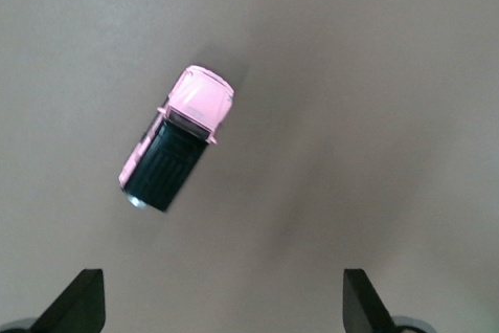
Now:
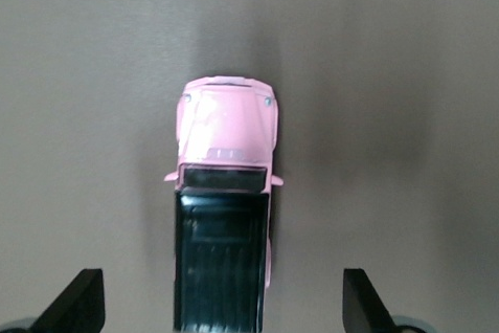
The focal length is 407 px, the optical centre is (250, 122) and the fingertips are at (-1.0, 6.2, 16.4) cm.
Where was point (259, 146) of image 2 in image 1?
[213, 118]
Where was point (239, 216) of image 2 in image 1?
[187, 146]
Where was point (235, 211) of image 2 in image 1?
[187, 142]
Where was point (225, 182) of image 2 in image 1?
[188, 126]
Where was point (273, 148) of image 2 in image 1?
[218, 122]
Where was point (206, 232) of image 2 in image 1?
[167, 147]
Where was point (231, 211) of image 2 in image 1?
[185, 141]
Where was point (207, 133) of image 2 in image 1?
[190, 97]
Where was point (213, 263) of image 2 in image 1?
[163, 164]
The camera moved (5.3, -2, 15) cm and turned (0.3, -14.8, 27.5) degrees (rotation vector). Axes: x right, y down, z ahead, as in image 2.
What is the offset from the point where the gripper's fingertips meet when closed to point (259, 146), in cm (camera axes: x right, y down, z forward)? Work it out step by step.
In image 1: (213, 118)
Lens distortion: small
Corrected for the turn = (213, 118) rotated by (-0.3, 14.8, -27.5) degrees = (318, 113)
Disparity in x = 318 - 259 = 59 px
Pixels from centre = 318 - 250 = 68 px
Depth = (focal length * move right - pixels from centre * move ahead) / disparity = (407 * 5.3 - 68 * 15) / 59 = (2157.1 - 1020) / 59 = 1137.1 / 59 = 19.3 cm
Right of the camera = (x - centre x) * depth / focal length = (259 - 250) * 19.3 / 407 = 0.4 cm
Down from the camera = (y - centre y) * depth / focal length = (146 - 122) * 19.3 / 407 = 1.1 cm
From the fingertips = (right, down, depth) - fingertips = (0.4, 1.1, 19.3) - (-1.0, 6.2, 16.4) = (1.4, -5.1, 2.9) cm
Between the fingers? no
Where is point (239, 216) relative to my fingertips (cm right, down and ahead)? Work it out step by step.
In image 1: (187, 146)
Lens distortion: small
Corrected for the turn = (187, 146) rotated by (-0.3, 14.8, -27.5) degrees = (307, 149)
Disparity in x = 307 - 239 = 68 px
Pixels from centre = 307 - 250 = 57 px
Depth = (focal length * move right - pixels from centre * move ahead) / disparity = (407 * 5.3 - 57 * 15) / 68 = (2157.1 - 855) / 68 = 1302.1 / 68 = 19.1 cm
Right of the camera = (x - centre x) * depth / focal length = (239 - 250) * 19.1 / 407 = -0.5 cm
Down from the camera = (y - centre y) * depth / focal length = (216 - 122) * 19.1 / 407 = 4.4 cm
From the fingertips = (right, down, depth) - fingertips = (-0.5, 4.4, 19.1) - (-1.0, 6.2, 16.4) = (0.5, -1.8, 2.7) cm
Between the fingers? no
